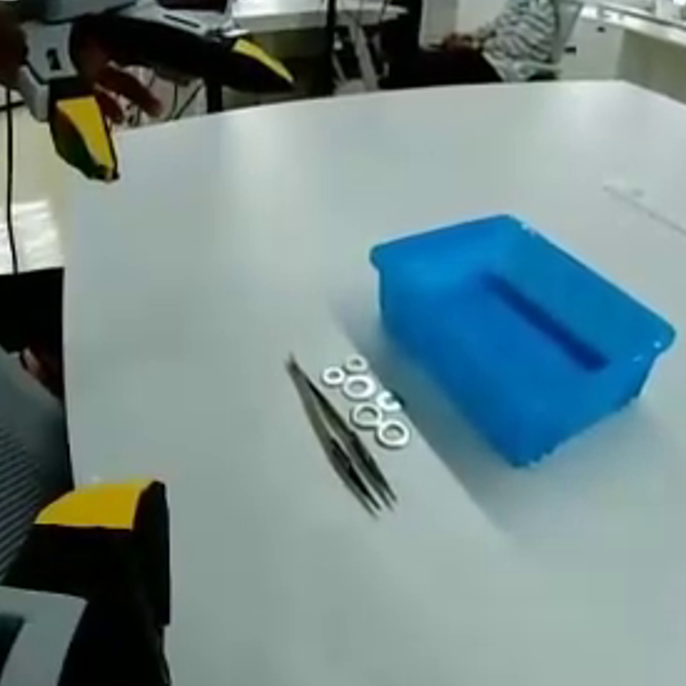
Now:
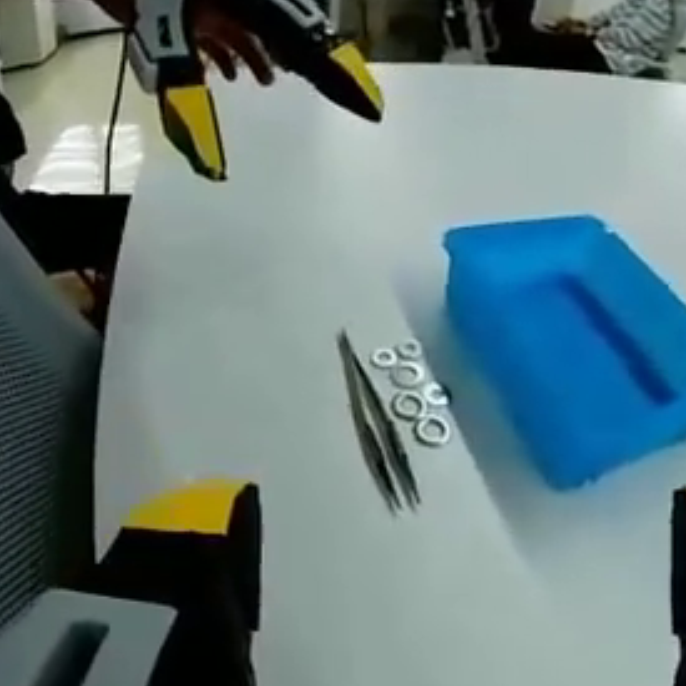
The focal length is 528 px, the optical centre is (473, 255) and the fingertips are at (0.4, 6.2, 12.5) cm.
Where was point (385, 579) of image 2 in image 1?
[376, 576]
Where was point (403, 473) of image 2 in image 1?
[374, 477]
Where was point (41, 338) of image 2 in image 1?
[6, 411]
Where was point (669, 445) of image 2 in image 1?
[615, 410]
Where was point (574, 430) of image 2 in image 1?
[523, 412]
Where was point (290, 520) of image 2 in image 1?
[276, 537]
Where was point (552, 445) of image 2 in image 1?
[505, 428]
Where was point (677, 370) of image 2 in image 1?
[609, 341]
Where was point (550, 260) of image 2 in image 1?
[473, 261]
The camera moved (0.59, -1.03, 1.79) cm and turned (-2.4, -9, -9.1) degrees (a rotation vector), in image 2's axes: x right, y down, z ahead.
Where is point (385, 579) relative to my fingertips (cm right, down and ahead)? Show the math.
Same point in image 1: (376, 576)
Lens distortion: too large to triangulate
Estimated depth: about 19.4 cm
Right of the camera: about -3.8 cm
Down from the camera: about 14.0 cm
Offset = (right, down, depth) - fingertips = (-3.8, 14.0, 19.4) - (0.4, 6.2, 12.5) = (-4.2, 7.8, 6.9) cm
Between the fingers? no
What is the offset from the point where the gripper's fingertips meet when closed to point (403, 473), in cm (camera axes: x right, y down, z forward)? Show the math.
Same point in image 1: (374, 477)
Lens distortion: large, but it mostly cancels out here
With the camera's turn undone = (374, 477) rotated by (2.4, 9, 9.1) degrees = (428, 436)
Parallax in y = 436 - 473 = -37 px
Pixels from centre = 436 - 255 = 181 px
Depth = (focal length * move down - pixels from centre * move ahead) / parallax = (528 * (-1.03) - 181 * 1.79) / (-37) = (-543.84 - 323.99) / (-37) = -867.83 / (-37) = 23.5 cm
Right of the camera: about -3.4 cm
Down from the camera: about 10.4 cm
Offset = (right, down, depth) - fingertips = (-3.4, 10.4, 23.5) - (0.4, 6.2, 12.5) = (-3.8, 4.2, 11.0) cm
Between the fingers? no
